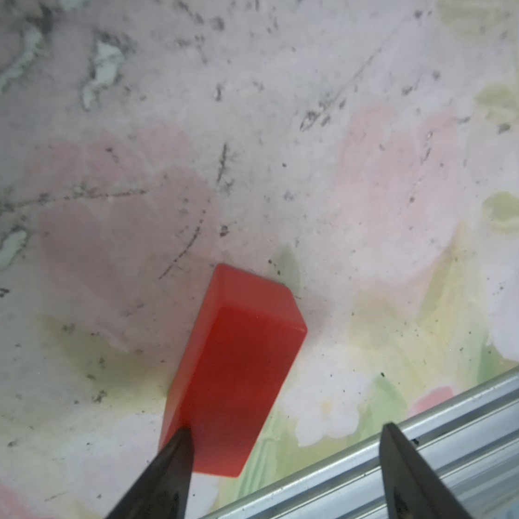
Estimate the vertical offset, in the tool frame, from the end-effector axis to the orange block seen at (248, 334). Reply in plain English.
Answer:
In the tool frame, the up-or-down offset from the tool line to the orange block seen at (248, 334) is 3.2 centimeters up.
How far away does the orange block seen at (248, 334) sit from the point where this was shot? Reply in plain English.
Answer:
The distance from the camera to the orange block seen at (248, 334) is 8.8 centimeters.
In the left-right direction, how far is the orange block seen at (248, 334) from the fingers? Reply in plain English.
Answer:
The lateral offset of the orange block seen at (248, 334) from the gripper fingertips is 1.1 centimeters to the left.
